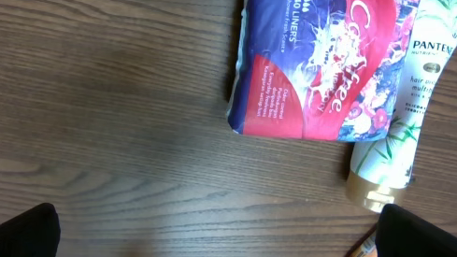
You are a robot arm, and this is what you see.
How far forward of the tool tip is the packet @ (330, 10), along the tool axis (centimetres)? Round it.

15

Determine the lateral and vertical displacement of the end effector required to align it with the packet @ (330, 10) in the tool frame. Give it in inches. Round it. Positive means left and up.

[-3, 2]

